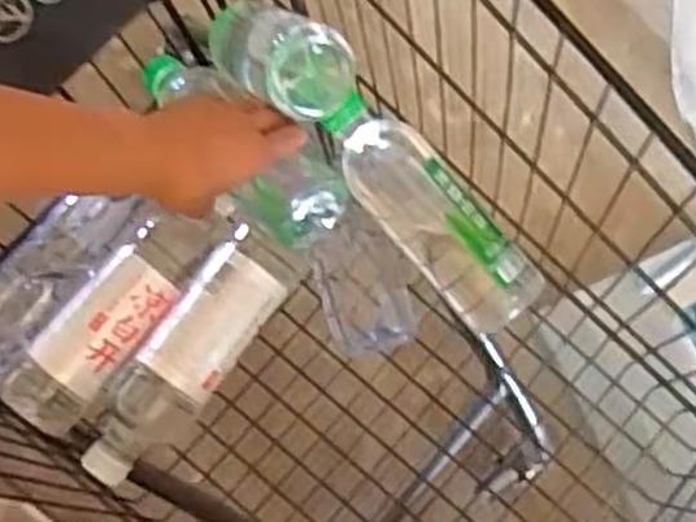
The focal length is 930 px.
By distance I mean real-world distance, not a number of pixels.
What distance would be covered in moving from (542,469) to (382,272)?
0.185m

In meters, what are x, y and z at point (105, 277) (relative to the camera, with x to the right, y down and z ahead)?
(-0.180, 0.012, 0.696)

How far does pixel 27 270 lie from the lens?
27.78 inches

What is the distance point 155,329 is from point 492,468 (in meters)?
0.264

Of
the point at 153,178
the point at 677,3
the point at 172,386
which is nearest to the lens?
the point at 153,178

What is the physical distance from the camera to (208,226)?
721 mm

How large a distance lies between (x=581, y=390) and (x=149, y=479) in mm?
326

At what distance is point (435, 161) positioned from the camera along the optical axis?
650 millimetres

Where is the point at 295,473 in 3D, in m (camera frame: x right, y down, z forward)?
(-0.039, 0.157, 0.692)

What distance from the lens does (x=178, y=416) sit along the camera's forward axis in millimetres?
682

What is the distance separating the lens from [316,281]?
72.6cm

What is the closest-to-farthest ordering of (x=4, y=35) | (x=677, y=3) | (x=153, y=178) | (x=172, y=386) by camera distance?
(x=153, y=178)
(x=4, y=35)
(x=172, y=386)
(x=677, y=3)

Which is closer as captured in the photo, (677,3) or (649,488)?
(649,488)

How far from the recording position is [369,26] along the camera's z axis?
2.007ft

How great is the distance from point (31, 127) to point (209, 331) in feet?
0.837

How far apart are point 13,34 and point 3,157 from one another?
215 millimetres

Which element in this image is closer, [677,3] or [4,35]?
[4,35]

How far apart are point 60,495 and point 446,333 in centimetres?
30.0

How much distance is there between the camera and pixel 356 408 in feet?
2.300

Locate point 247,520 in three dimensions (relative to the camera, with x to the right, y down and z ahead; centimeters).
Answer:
(-7.3, 18.9, 68.3)

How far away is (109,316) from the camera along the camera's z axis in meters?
0.674

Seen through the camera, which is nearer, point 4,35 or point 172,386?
point 4,35

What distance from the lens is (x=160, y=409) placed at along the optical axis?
2.236ft
